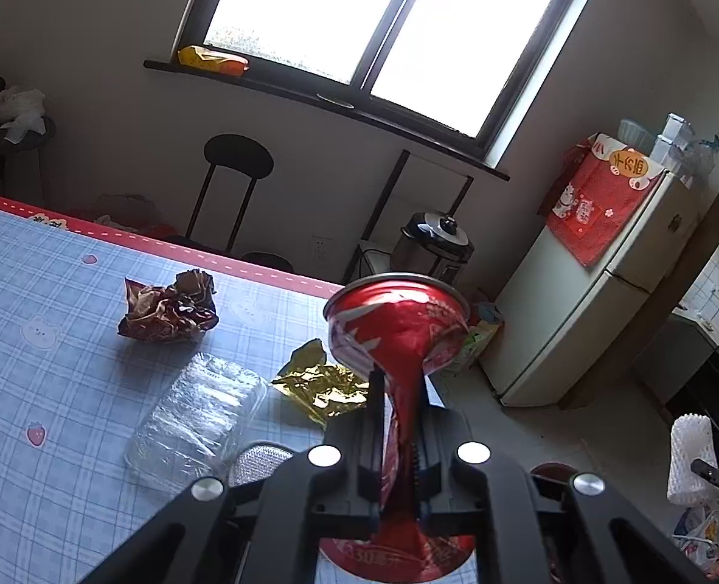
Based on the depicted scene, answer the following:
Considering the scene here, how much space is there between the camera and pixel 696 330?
6.956 ft

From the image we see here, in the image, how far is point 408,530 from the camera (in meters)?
0.077

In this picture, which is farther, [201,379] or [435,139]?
[435,139]

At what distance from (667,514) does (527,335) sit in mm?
1579

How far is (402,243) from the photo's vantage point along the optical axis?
138.0cm

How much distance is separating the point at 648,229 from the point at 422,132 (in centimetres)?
103.6

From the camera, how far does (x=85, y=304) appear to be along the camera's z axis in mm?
427

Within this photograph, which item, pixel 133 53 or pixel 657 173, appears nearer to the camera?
pixel 133 53

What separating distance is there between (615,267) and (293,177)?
1330 mm

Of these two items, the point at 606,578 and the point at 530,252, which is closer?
the point at 606,578

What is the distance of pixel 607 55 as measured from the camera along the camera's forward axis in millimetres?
1231

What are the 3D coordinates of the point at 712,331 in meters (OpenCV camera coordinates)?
(3.023, 0.352, 2.133)

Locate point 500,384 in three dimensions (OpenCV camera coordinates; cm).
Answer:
(69.9, 46.6, 173.5)

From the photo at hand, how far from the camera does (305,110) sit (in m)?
1.215

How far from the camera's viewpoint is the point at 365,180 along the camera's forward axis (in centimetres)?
146.2

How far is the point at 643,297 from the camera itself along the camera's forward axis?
4.699 feet

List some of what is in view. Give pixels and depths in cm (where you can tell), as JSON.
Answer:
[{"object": "crumpled red-brown wrapper", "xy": [169, 311], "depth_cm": 43.2}, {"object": "clear plastic tray", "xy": [199, 423]}, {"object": "blue checked table", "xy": [29, 387]}, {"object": "gold foil wrapper", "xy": [324, 384], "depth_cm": 48.4}, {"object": "black stool", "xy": [239, 154], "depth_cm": 109.0}, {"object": "crushed red can", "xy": [396, 326], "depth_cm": 10.6}]

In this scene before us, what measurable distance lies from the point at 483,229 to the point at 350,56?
3.347 feet
